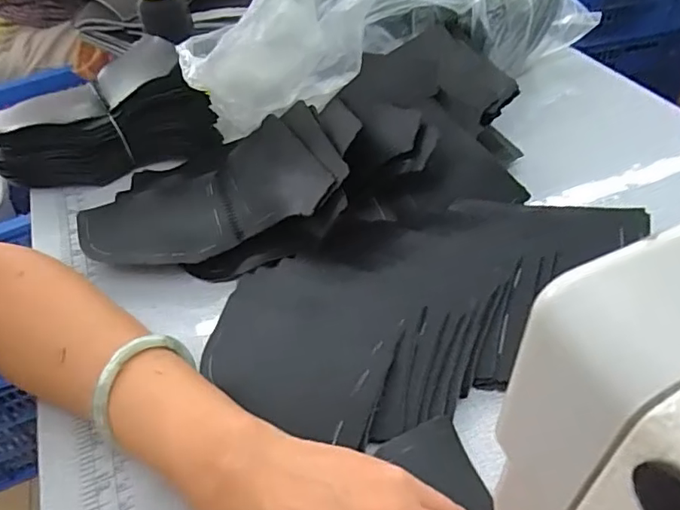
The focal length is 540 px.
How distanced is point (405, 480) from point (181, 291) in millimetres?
198

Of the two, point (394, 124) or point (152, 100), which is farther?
point (152, 100)

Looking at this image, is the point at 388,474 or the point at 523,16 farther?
the point at 523,16

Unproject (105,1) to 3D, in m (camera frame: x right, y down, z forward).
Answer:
(-0.245, -0.264, 0.517)

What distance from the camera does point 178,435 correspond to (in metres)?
0.259

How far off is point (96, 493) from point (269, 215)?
0.627 feet

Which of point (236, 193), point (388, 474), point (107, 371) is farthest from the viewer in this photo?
point (236, 193)

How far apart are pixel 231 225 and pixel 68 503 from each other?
19.2cm

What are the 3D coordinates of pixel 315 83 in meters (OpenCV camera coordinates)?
(-0.020, -0.129, 0.395)

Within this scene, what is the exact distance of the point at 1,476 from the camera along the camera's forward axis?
0.952m

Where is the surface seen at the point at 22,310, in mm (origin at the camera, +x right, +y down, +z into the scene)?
(-180, 31, 291)

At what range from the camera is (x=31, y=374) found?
0.973ft

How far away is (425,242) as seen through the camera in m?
0.360

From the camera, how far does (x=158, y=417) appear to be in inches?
10.38

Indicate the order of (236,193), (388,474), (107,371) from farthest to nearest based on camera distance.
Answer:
1. (236,193)
2. (107,371)
3. (388,474)

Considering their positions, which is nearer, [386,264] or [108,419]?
[108,419]

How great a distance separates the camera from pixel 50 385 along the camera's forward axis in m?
0.292

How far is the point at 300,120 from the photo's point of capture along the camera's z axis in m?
0.399

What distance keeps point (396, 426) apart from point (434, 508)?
6.0 centimetres

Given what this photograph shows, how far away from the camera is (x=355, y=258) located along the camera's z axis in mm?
365

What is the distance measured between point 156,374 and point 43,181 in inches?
10.26

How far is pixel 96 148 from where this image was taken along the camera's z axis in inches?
16.58

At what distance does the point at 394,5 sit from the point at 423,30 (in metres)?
0.048
